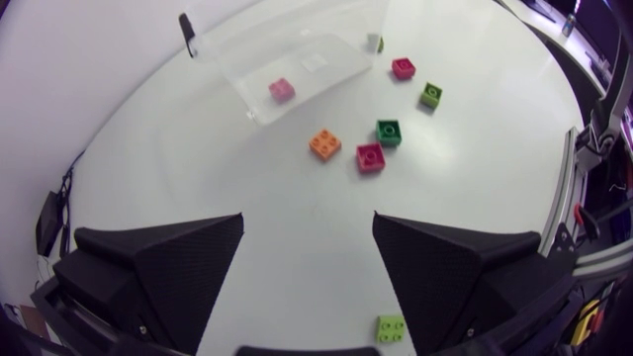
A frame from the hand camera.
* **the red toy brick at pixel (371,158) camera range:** 0.286m
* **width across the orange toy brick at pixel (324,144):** 0.033m
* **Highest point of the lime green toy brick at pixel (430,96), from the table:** 0.023m
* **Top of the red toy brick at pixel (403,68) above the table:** 0.023m
